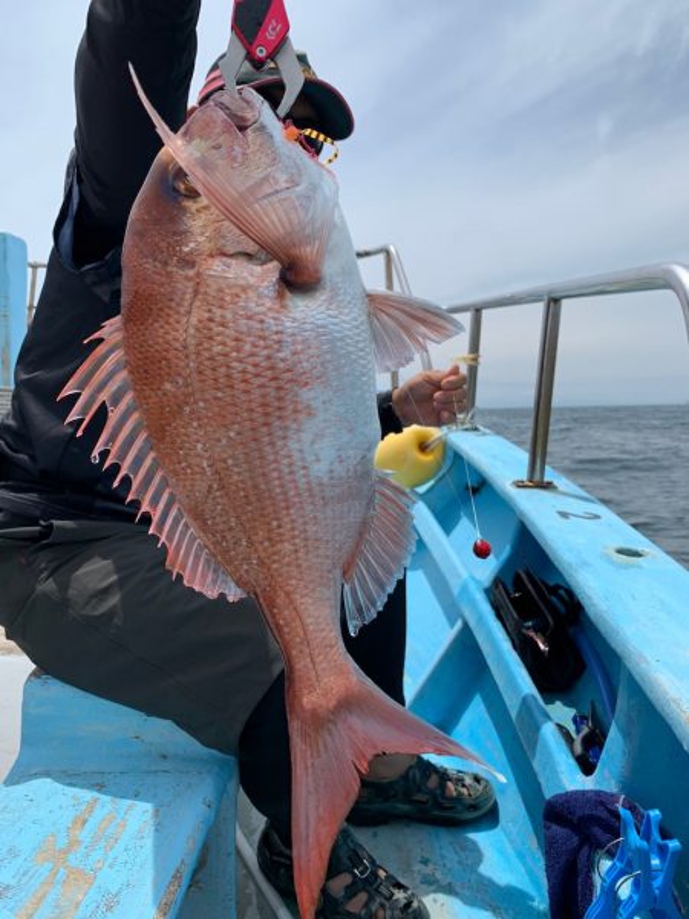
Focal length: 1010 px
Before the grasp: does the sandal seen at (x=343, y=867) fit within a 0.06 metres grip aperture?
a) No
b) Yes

a

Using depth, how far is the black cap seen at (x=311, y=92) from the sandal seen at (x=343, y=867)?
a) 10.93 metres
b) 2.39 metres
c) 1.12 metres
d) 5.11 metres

c

